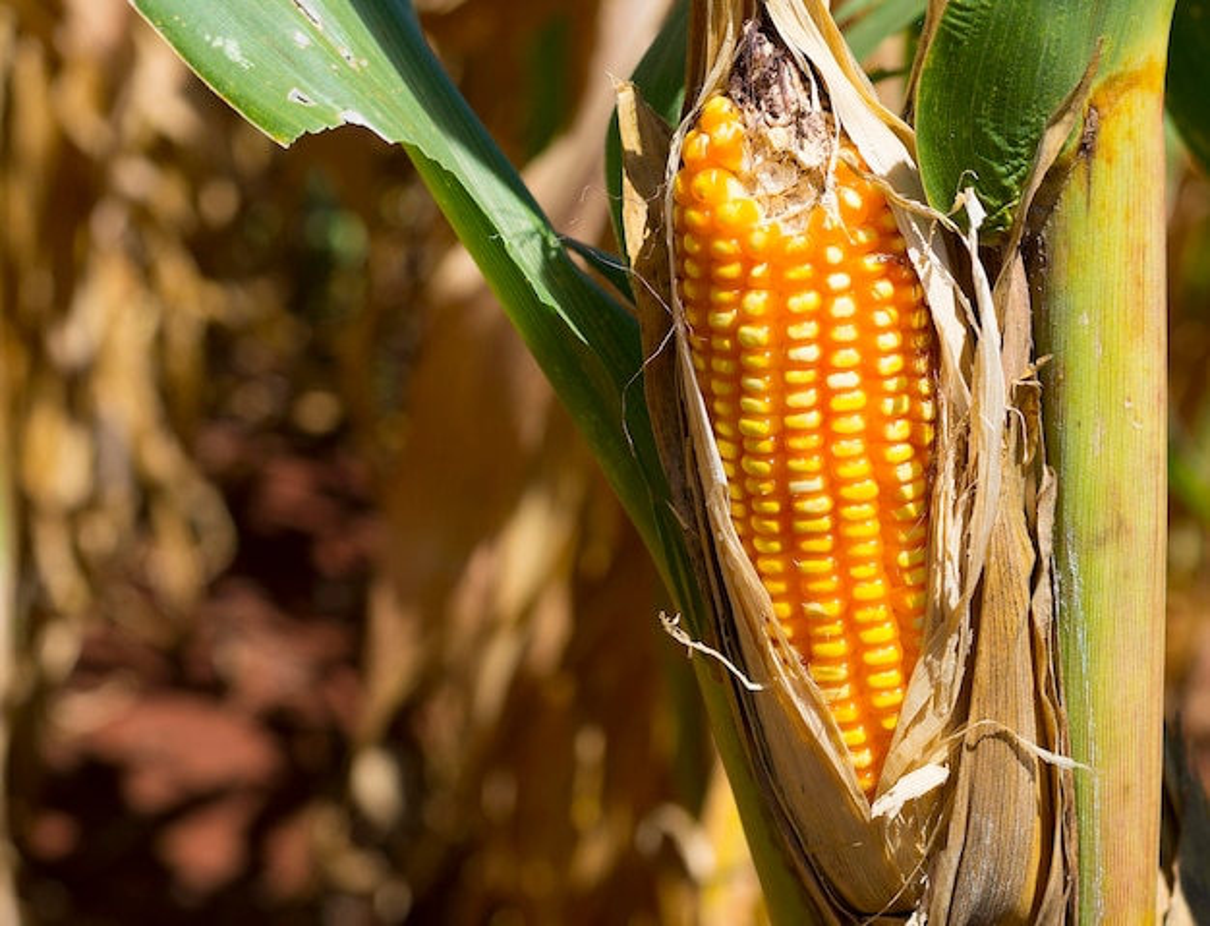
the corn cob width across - 4 centimeters
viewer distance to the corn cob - 38 centimeters
